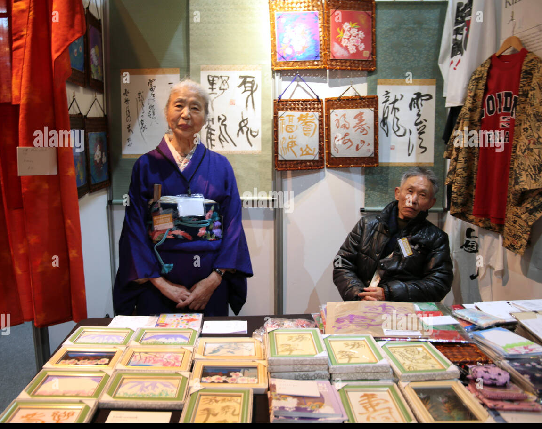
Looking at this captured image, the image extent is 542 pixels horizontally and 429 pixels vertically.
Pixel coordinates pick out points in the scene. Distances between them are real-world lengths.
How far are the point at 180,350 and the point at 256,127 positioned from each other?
2085 mm

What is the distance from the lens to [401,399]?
1.11 m

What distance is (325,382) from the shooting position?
1188 millimetres

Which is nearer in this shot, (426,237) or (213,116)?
(426,237)

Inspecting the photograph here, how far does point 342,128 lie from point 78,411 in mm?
2595

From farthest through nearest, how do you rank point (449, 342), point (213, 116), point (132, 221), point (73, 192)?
point (213, 116), point (132, 221), point (73, 192), point (449, 342)

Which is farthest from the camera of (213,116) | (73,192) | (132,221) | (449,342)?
(213,116)

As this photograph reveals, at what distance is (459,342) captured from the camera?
1412 mm

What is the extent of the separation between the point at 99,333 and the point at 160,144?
1105 mm

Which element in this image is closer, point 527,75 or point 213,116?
point 527,75

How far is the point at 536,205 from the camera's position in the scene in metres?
2.22

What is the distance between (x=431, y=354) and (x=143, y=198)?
4.94 feet

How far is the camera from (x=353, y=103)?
10.3 feet

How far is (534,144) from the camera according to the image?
7.23ft

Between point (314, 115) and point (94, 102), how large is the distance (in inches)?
60.7

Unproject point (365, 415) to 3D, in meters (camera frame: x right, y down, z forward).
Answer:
(0.24, 0.51, 1.06)

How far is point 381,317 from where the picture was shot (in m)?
1.56

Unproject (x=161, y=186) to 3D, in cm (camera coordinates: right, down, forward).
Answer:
(-55, -14, 214)

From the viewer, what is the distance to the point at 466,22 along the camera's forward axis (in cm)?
283

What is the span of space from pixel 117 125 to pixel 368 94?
187 centimetres

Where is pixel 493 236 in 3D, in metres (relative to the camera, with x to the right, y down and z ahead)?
(1.43, 0.14, 2.72)

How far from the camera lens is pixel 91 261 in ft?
9.04
